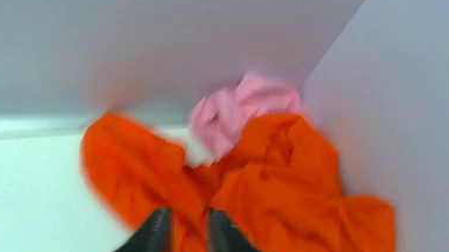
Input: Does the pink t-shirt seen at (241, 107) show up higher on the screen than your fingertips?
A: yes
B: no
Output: A
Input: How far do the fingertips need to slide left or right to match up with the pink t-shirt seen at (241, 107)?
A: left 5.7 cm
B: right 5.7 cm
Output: B
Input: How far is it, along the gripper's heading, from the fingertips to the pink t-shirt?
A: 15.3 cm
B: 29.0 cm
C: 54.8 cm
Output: B
